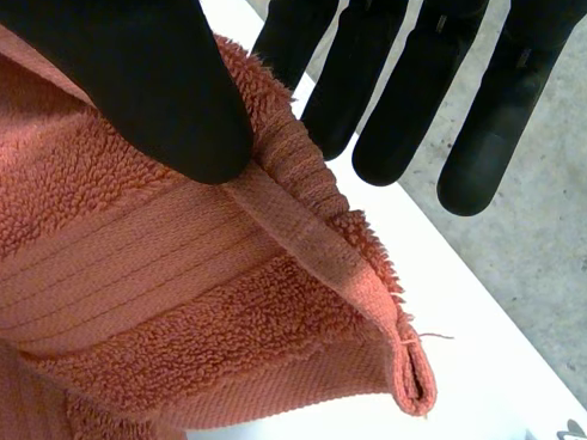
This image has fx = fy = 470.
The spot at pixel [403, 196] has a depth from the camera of 0.563 metres.
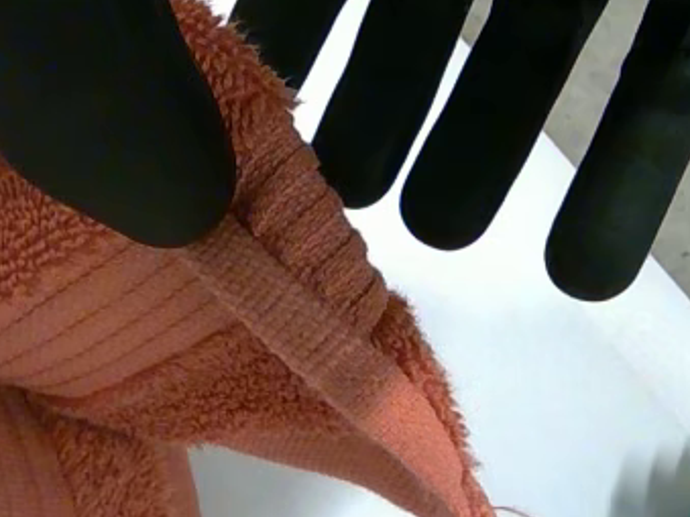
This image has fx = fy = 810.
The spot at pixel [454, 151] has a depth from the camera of 0.130 metres.
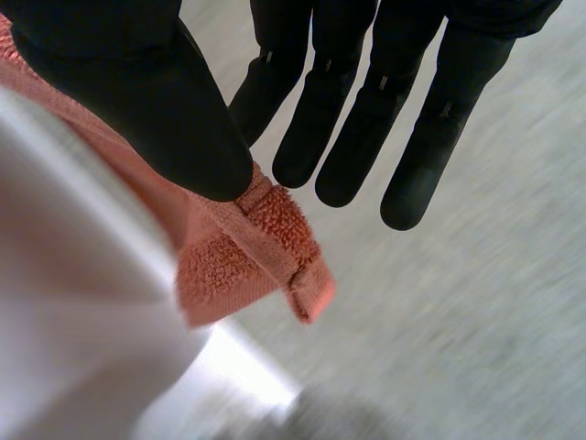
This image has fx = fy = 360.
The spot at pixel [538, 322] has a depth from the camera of 0.516 metres.
